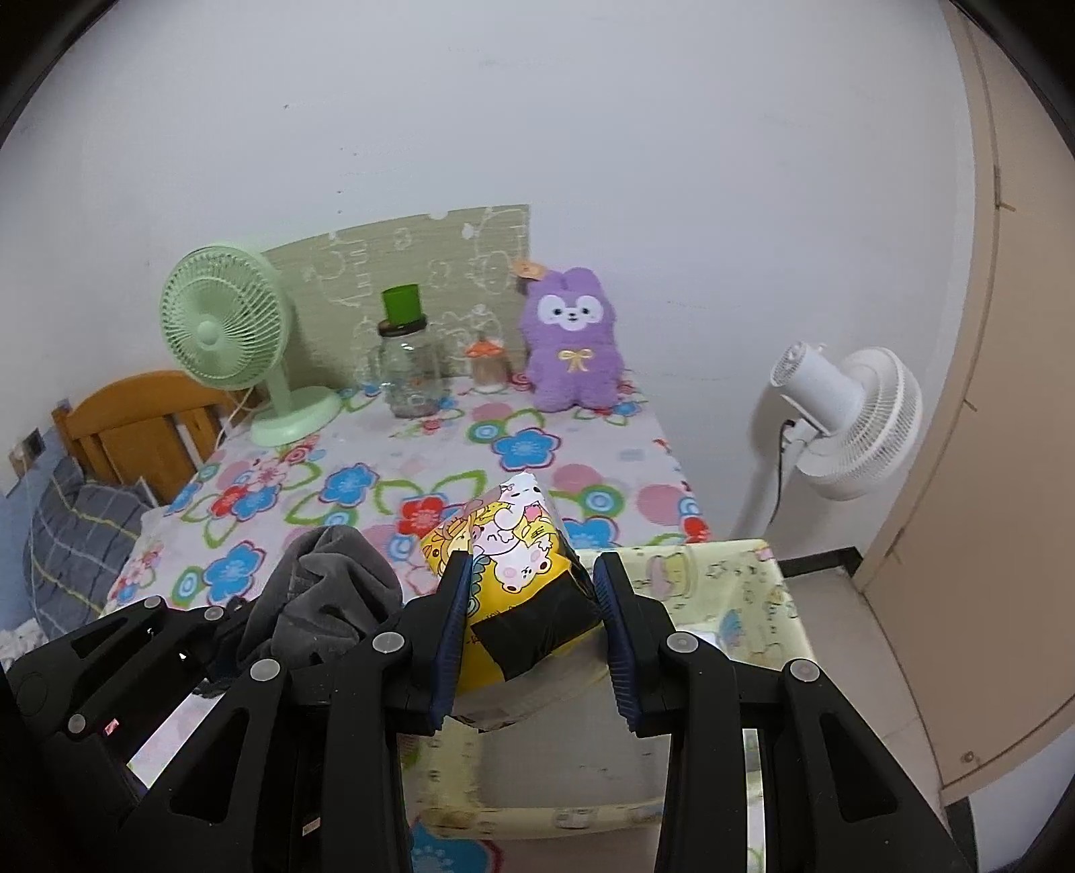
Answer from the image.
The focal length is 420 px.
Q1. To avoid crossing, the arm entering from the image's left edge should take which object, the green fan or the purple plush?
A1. the green fan

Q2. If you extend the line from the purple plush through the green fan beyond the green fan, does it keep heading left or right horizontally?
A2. left

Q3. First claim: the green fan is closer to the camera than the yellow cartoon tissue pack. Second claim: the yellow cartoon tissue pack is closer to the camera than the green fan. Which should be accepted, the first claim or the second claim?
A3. the second claim

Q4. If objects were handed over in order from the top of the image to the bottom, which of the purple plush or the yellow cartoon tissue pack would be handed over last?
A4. the yellow cartoon tissue pack

